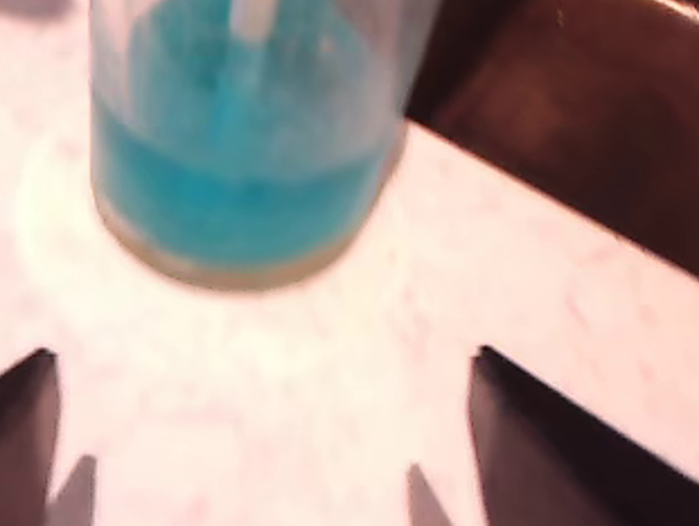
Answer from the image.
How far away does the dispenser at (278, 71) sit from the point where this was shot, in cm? 16 centimetres
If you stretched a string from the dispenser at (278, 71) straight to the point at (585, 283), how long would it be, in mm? 100 millimetres
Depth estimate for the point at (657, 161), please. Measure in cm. 58 centimetres
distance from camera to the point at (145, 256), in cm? 21 centimetres
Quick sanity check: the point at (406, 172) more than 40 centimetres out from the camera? No
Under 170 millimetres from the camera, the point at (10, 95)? No
